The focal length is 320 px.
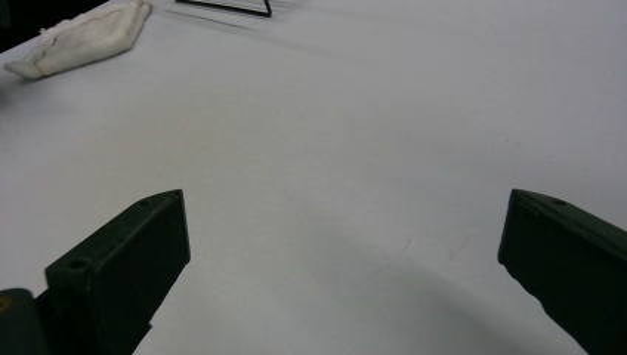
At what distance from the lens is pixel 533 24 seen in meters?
0.23

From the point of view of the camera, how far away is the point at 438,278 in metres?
0.13

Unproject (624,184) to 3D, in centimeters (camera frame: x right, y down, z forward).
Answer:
(13.6, 0.3, 14.0)

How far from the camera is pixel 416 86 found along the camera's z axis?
0.21 metres

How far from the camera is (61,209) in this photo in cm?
21.4

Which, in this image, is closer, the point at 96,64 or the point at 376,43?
the point at 376,43

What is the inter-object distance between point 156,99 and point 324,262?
221 mm

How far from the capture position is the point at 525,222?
7.9 cm

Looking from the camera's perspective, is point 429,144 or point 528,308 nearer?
point 528,308

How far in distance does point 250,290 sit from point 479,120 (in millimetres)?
153

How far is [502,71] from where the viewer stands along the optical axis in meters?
0.20

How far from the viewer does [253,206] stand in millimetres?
178

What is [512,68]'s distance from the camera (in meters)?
0.20

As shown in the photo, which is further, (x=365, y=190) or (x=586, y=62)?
(x=586, y=62)

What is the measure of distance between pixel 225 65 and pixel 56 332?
0.27 meters

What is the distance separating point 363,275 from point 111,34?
15.13 inches

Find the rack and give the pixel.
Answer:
(225, 6)

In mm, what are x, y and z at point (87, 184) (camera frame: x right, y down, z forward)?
(-158, 5, 224)
